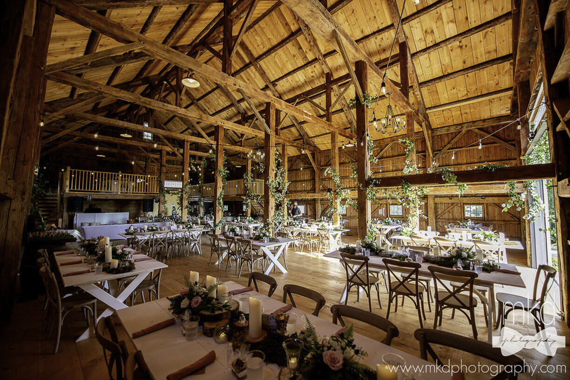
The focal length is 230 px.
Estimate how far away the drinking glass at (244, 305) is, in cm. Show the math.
Endpoints: (245, 293), (244, 313)
Physical size: about 15.1 cm
Size in the image = sqrt((245 - 244)^2 + (313 - 293)^2) = 20 px
Distance from the camera = focal length * physical size / size in the image = 230 * 15.1 / 20 = 173.7 cm
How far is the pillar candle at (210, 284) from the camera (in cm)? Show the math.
Endpoints: (211, 275), (211, 297)
Physical size: about 18.0 cm
Size in the image = 297 - 275 = 22 px
Distance from the camera = focal length * physical size / size in the image = 230 * 18.0 / 22 = 188.2 cm
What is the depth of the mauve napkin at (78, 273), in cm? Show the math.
Endpoints: (62, 275), (90, 270)
Physical size: about 35.9 cm
Size in the image = sqrt((90 - 62)^2 + (275 - 270)^2) = 28 px
Distance from the camera = focal length * physical size / size in the image = 230 * 35.9 / 28 = 294.9 cm
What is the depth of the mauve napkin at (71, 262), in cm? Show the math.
Endpoints: (57, 262), (82, 260)
Physical size: about 37.4 cm
Size in the image = sqrt((82 - 57)^2 + (262 - 260)^2) = 25 px
Distance from the camera = focal length * physical size / size in the image = 230 * 37.4 / 25 = 344.1 cm
